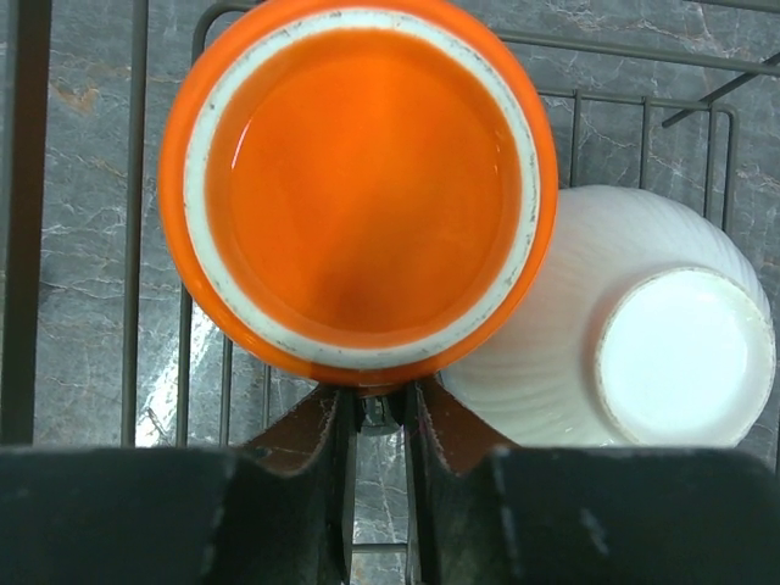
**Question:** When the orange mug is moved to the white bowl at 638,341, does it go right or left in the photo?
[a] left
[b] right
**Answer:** [b] right

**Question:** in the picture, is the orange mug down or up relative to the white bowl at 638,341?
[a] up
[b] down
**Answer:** [a] up

